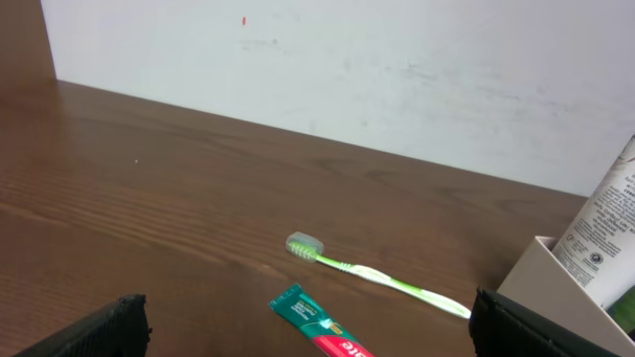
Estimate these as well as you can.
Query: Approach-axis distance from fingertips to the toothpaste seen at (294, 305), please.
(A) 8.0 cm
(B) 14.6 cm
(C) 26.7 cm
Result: B
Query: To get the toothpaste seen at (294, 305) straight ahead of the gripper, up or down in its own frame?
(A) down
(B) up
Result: A
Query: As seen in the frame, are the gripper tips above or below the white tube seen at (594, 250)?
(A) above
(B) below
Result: B
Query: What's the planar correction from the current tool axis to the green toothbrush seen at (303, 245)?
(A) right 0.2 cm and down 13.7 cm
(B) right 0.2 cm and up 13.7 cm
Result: A
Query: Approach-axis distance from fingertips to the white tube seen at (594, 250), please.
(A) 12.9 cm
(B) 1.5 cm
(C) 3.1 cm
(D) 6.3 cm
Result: A
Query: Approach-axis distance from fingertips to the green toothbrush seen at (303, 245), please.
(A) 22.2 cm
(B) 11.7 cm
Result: A
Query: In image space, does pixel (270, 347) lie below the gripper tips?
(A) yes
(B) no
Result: A
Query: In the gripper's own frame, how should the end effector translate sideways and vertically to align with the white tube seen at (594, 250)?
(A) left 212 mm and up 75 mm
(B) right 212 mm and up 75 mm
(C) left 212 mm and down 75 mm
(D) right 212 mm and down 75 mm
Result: D
